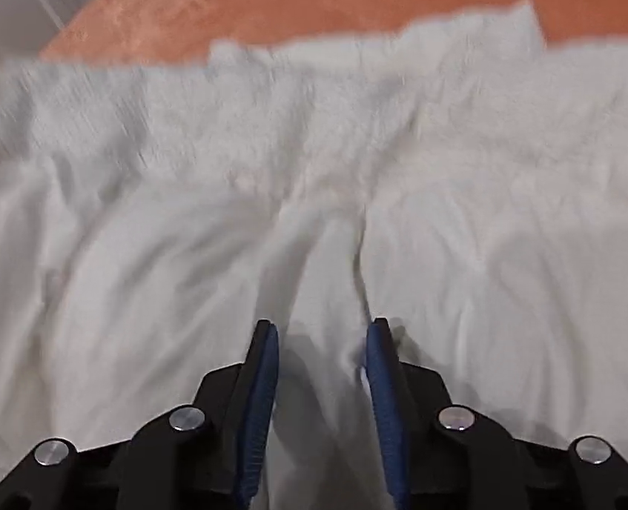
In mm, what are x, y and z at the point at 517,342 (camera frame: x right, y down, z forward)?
(55, 25, 115)

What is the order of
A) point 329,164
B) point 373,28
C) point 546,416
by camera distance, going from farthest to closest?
point 373,28
point 329,164
point 546,416

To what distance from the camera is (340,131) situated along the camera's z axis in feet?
0.581

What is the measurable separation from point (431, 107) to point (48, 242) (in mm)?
167

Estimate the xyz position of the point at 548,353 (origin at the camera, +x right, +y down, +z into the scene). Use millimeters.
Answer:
(63, 28, 110)

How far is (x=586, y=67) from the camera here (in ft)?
0.524

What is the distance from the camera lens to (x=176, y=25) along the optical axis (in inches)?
18.72

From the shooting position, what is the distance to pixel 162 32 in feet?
1.556

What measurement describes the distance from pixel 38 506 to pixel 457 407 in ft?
0.246

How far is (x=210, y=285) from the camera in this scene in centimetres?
14.1

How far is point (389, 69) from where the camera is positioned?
235 millimetres

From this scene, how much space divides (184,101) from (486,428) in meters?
0.183

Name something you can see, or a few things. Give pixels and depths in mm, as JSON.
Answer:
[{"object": "cream jacket", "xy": [544, 251], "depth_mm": 126}]

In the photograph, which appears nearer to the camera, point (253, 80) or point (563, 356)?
point (563, 356)

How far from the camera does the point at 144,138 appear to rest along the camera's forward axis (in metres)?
0.192

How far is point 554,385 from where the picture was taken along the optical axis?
10.5 cm

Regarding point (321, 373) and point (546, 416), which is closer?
point (546, 416)

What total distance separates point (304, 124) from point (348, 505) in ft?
0.467
